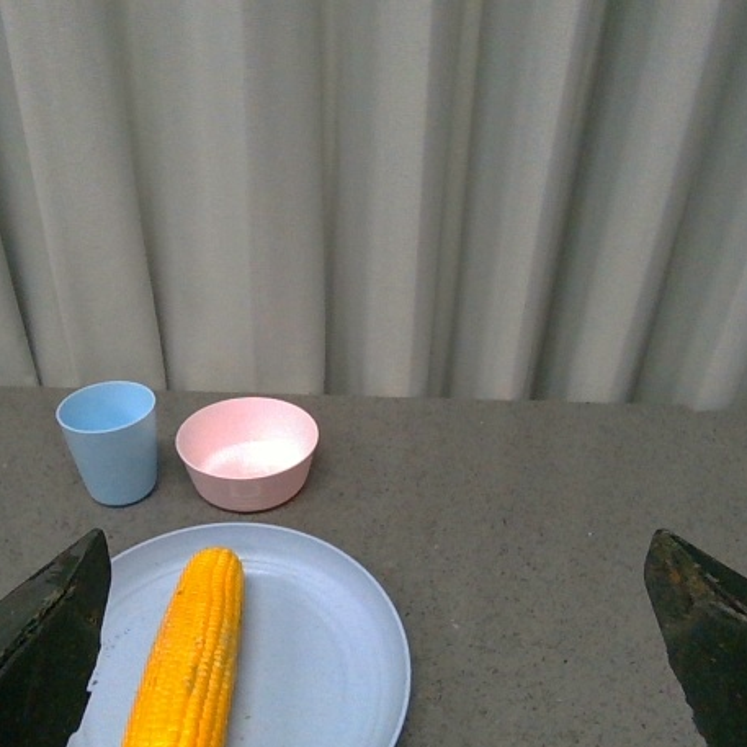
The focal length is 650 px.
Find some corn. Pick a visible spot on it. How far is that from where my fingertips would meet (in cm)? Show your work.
Where the fingertips would meet: at (362, 546), depth ≈ 10.0 cm
Corn: at (174, 739), depth ≈ 31.3 cm
Forward = object depth - fingertip depth = 31.3 - 10.0 = 21.3 cm
Right of the fingertips ≈ -7.4 cm
Down from the fingertips ≈ 14.2 cm
Total distance = √(forward² + right² + down²) = √(21.3² + (-7.4)² + 14.2²) = 26.6 cm
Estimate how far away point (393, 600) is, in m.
0.453
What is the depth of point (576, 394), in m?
0.706
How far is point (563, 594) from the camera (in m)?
0.455
